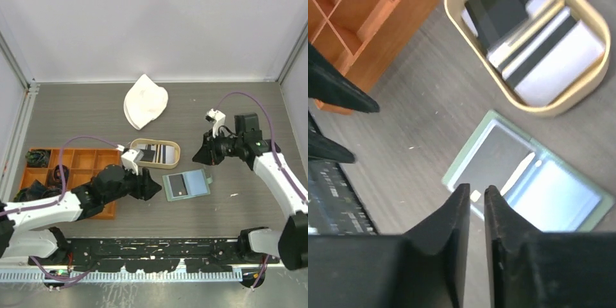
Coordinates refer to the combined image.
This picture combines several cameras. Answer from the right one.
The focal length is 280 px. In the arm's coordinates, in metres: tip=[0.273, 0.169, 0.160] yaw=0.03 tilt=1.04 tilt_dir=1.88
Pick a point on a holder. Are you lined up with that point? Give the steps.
Holder: pixel (562, 192)
Going straight down, the gripper lands at: (539, 188)
Offset right in the image ≈ 0.023 m
Offset up in the image ≈ -0.004 m
Image right, in the arm's axes = (cos(yaw), sin(yaw)) = (cos(0.03), sin(0.03)) = (1.000, 0.030)
Image up, in the arm's axes = (-sin(yaw), cos(yaw)) = (-0.030, 1.000)
Move = offset right · image right + offset up · image up = 0.023 · (1.000, 0.030) + (-0.004) · (-0.030, 1.000) = (0.023, -0.003) m
Goal = tip + move = (0.273, 0.169) + (0.023, -0.003) = (0.296, 0.166) m
Distance to move = √(0.023² + (-0.003)²) = 0.023 m
Lined up (within 0.02 m)? 0.023 ≥ 0.02, so no
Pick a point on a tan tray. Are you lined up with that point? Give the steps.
Tan tray: pixel (559, 106)
Going straight down, the gripper lands at: (539, 188)
Offset right in the image ≈ 0.028 m
Offset up in the image ≈ 0.073 m
Image right, in the arm's axes = (cos(yaw), sin(yaw)) = (cos(0.03), sin(0.03)) = (1.000, 0.030)
Image up, in the arm's axes = (-sin(yaw), cos(yaw)) = (-0.030, 1.000)
Move = offset right · image right + offset up · image up = 0.028 · (1.000, 0.030) + 0.073 · (-0.030, 1.000) = (0.026, 0.074) m
Goal = tip + move = (0.273, 0.169) + (0.026, 0.074) = (0.299, 0.243) m
Distance to move = √(0.026² + 0.074²) = 0.078 m
Lined up (within 0.02 m)? 0.078 ≥ 0.02, so no
